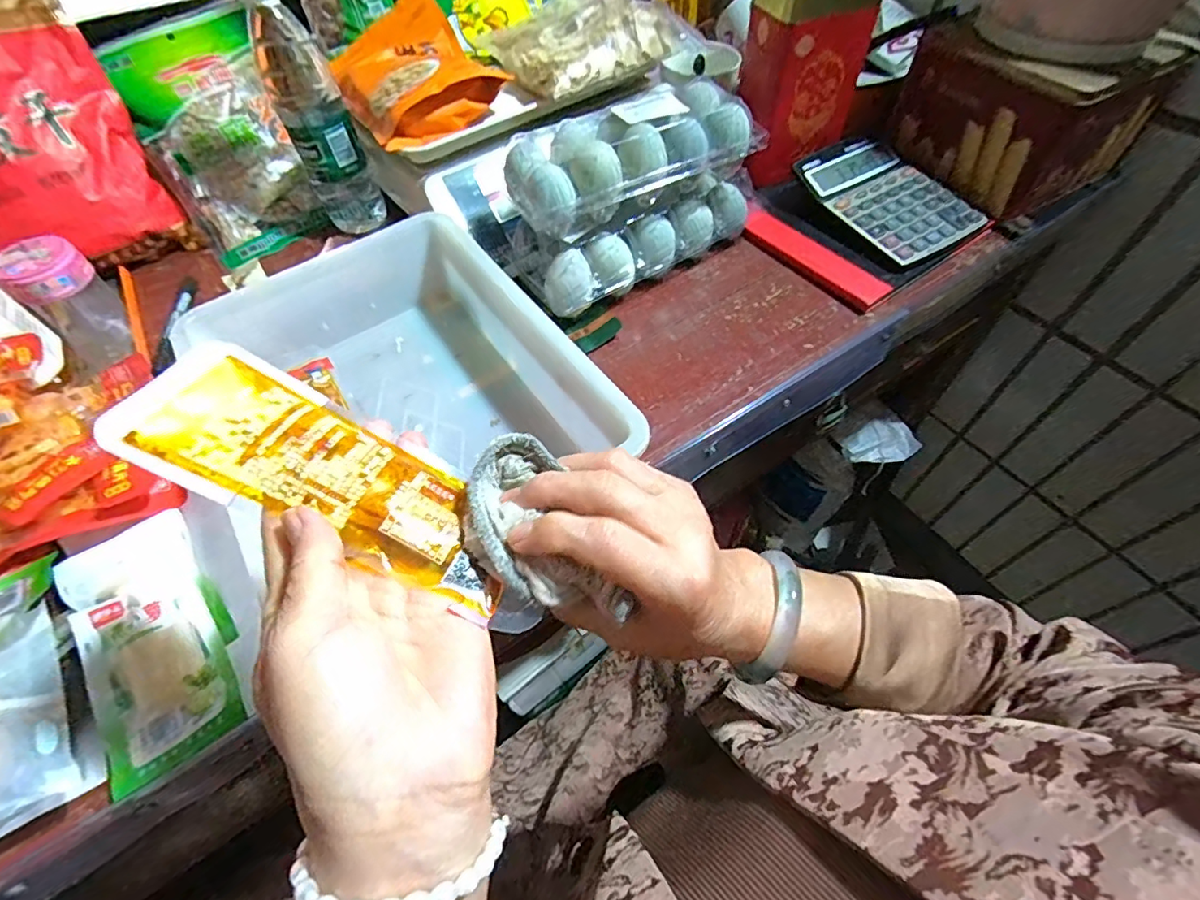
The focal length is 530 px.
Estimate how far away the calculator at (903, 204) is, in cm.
56.0
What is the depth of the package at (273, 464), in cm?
22.0
